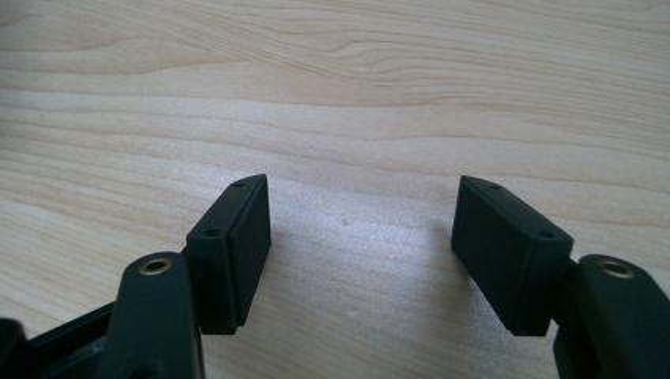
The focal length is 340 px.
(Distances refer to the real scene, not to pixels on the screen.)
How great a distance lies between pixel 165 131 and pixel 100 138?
0.02m

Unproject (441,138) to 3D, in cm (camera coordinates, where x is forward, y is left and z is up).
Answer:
(12.5, -3.9, 1.9)

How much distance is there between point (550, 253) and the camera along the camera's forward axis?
0.06 meters

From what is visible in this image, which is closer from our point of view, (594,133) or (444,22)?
(594,133)

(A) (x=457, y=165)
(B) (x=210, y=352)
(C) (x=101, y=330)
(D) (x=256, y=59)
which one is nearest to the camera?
(C) (x=101, y=330)

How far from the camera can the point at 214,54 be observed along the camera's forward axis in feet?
0.48

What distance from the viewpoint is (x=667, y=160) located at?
0.12m

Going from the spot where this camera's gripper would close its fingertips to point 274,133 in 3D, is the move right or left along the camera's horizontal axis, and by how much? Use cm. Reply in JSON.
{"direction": "left", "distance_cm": 3.1}

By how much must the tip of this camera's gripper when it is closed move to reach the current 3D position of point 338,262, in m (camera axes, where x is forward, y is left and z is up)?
(-0.009, 0.007, -0.016)

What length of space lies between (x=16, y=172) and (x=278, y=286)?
0.10 metres

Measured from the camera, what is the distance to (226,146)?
12.3 cm

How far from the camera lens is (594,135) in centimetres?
12.6

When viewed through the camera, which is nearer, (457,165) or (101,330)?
(101,330)

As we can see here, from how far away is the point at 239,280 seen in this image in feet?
0.22

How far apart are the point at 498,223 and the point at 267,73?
0.11 metres

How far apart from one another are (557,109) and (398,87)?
6.2cm

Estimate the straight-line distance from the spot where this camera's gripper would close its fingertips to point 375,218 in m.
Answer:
0.006

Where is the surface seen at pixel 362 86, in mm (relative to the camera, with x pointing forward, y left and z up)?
(138, -11, 41)

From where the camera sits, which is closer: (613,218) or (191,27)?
(613,218)

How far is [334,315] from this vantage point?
96 mm

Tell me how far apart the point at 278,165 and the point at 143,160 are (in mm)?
48

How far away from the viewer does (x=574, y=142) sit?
12.5cm

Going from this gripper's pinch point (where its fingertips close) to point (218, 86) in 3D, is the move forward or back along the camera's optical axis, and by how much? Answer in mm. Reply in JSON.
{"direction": "forward", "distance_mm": 25}

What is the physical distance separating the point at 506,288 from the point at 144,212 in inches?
4.17

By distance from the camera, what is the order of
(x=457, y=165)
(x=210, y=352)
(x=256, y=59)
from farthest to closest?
(x=256, y=59)
(x=457, y=165)
(x=210, y=352)

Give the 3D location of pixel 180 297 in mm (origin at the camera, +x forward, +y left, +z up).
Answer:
(55, 25, -17)

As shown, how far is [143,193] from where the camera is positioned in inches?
4.49
